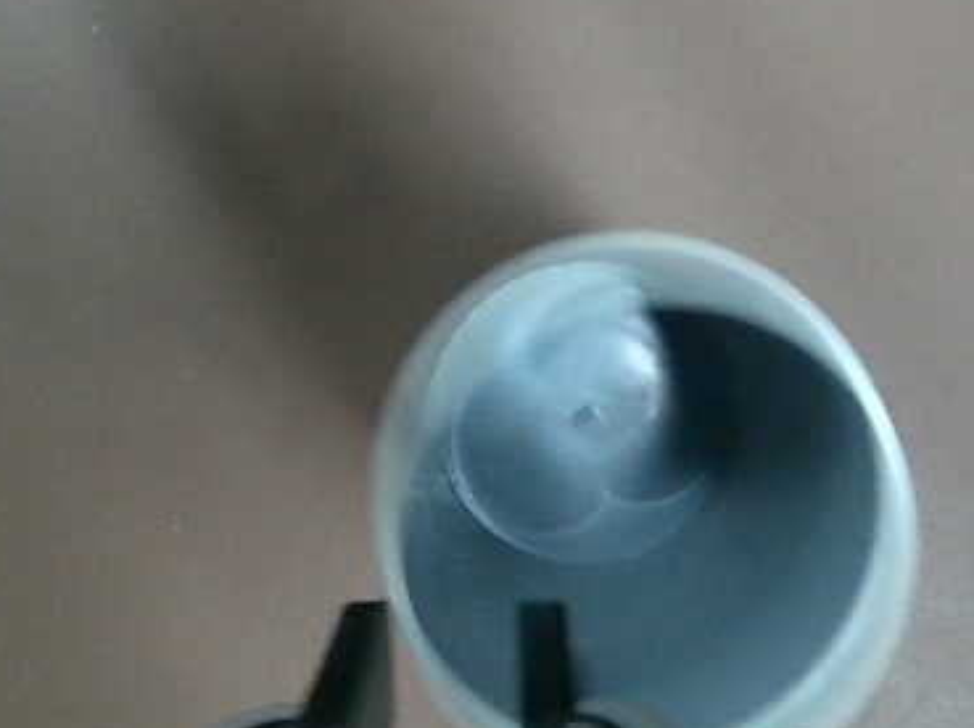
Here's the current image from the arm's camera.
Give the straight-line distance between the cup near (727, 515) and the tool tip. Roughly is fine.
Close to 3 inches.
